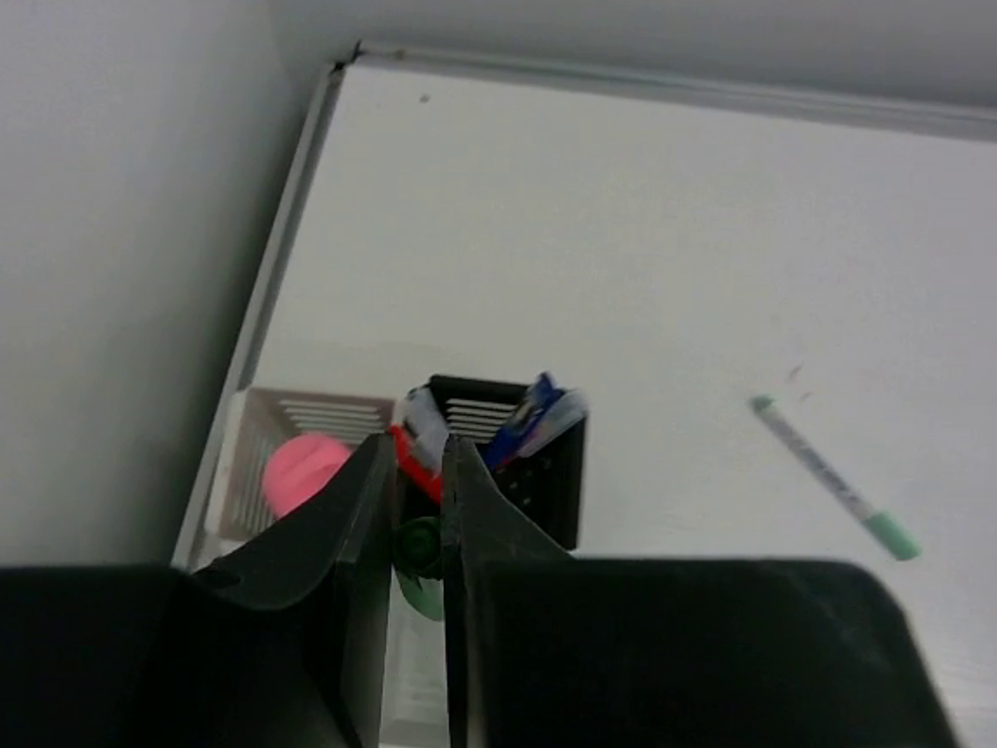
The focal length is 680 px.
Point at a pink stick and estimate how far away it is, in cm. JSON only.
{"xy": [303, 472], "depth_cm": 28.8}
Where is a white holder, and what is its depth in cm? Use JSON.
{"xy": [301, 416], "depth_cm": 36.5}
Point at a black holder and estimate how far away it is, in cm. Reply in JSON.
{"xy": [554, 482], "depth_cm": 35.2}
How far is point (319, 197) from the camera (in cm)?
50.2
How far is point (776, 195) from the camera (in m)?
0.494
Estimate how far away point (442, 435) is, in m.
0.309
